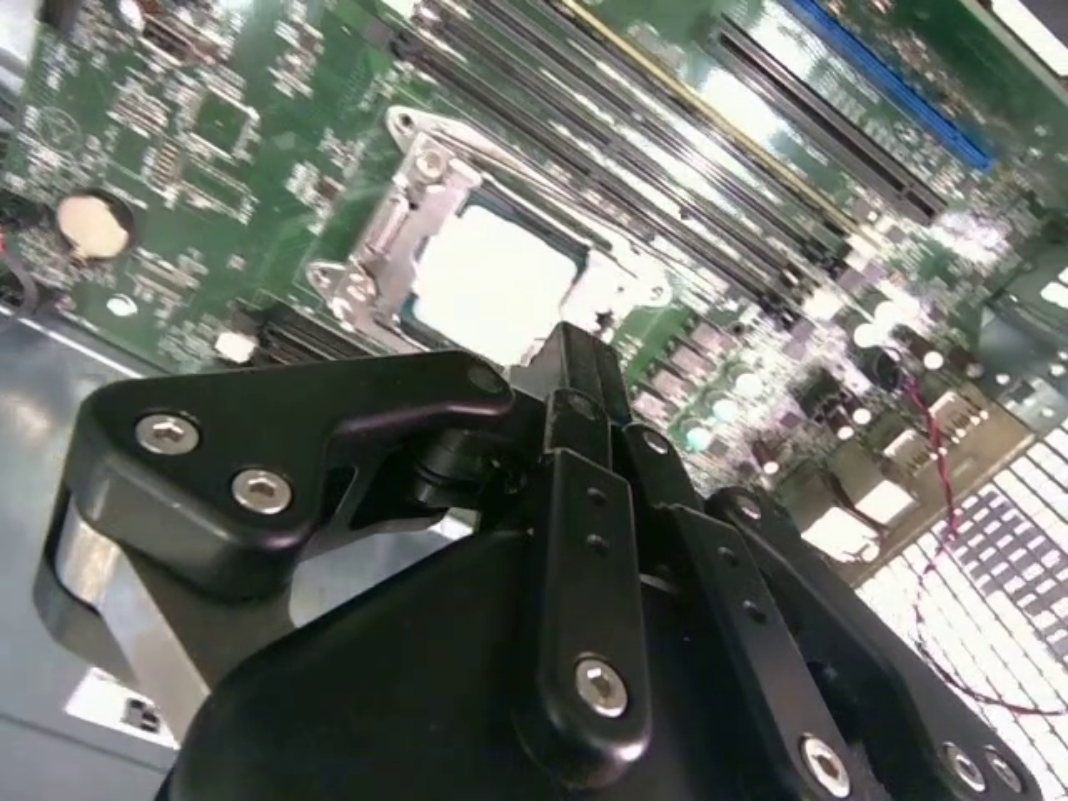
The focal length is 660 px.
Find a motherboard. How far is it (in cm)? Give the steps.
Pixel: (785, 199)
Edge pixels: (37, 280), (1017, 280)
Apparent size = 1017 − 37 = 980 px
True size ≈ 32.7 cm
Distance = focal length × true size ÷ apparent size = 660 × 32.7 ÷ 980 = 22.0 cm
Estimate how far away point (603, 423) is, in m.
0.123
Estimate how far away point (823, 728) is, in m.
0.070
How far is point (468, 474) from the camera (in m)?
0.110
